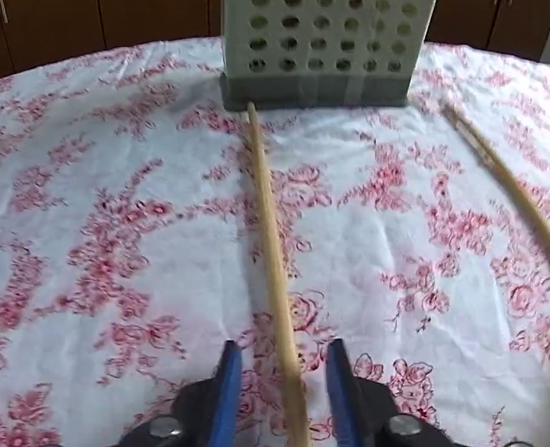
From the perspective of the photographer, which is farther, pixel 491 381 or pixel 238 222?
pixel 238 222

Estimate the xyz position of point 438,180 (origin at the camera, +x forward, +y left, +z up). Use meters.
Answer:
(0.201, -0.089, 0.025)

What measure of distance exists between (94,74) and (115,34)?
1108 millimetres

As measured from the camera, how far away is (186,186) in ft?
0.616

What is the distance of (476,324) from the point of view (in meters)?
0.139

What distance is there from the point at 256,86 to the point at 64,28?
1.265 m

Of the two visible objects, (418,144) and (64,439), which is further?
(418,144)

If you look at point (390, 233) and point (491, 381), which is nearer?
point (491, 381)

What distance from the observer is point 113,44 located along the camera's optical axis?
1189 millimetres

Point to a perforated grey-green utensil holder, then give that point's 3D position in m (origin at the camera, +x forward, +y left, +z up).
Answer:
[330,1], at (0.192, -0.030, 0.124)

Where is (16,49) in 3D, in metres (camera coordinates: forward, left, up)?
(1.077, 0.921, 0.644)

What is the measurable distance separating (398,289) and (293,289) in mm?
42

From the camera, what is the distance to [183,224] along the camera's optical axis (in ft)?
0.558

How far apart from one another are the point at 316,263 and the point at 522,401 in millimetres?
101

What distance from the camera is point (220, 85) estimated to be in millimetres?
260

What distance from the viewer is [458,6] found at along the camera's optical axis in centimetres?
125.5

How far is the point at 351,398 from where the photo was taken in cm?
8.6

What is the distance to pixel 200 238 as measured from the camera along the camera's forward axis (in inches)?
6.49
